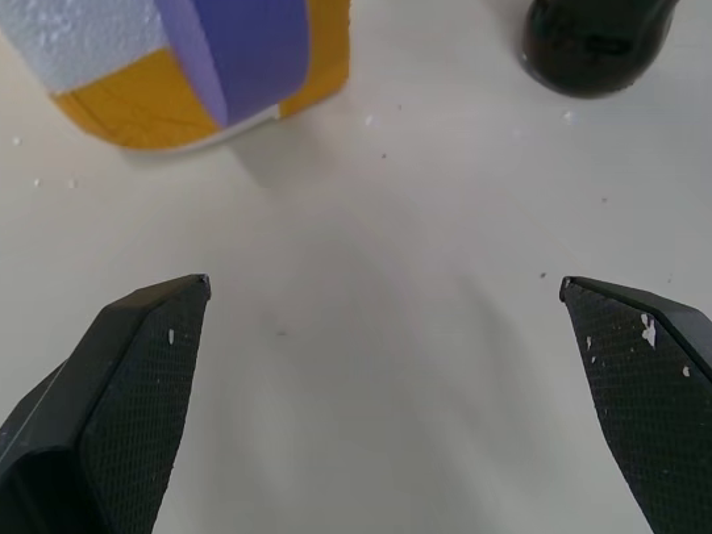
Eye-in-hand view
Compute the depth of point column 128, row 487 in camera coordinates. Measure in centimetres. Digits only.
6.6
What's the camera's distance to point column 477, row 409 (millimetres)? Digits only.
163
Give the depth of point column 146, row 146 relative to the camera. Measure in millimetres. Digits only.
182
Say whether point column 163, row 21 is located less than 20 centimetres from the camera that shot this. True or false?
True.
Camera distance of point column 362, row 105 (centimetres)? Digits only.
22.4
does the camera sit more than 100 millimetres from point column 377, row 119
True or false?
True.
